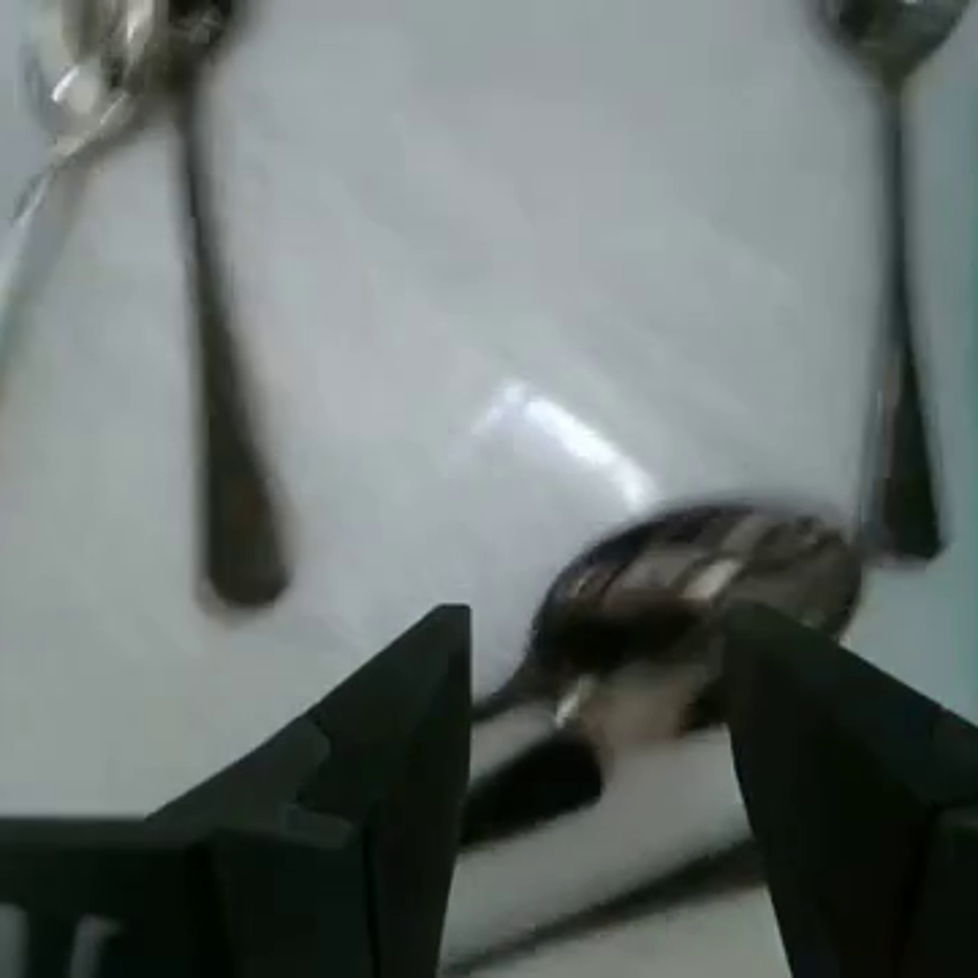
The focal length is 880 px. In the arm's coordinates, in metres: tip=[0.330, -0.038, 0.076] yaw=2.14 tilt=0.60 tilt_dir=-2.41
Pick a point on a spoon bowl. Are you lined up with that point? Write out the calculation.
Spoon bowl: at (696, 585)
Going straight down, the gripper lands at: (592, 663)
Error right in the image ≈ 0.019 m
Error up in the image ≈ 0.014 m
Image right, in the arm's axes = (cos(yaw), sin(yaw)) = (cos(2.14), sin(2.14)) = (-0.539, 0.842)
Image up, in the arm's axes = (-sin(yaw), cos(yaw)) = (-0.842, -0.539)
Move = error right * image right + error up * image up = 0.019 * (-0.539, 0.842) + 0.014 * (-0.842, -0.539) = (-0.022, 0.008) m
Target = tip + move = (0.330, -0.038) + (-0.022, 0.008) = (0.308, -0.030) m
Length of the move = sqrt((-0.022)^2 + 0.008^2) = 0.023 m
Lined up (within 0.02 m)? 0.023 >= 0.02, so no
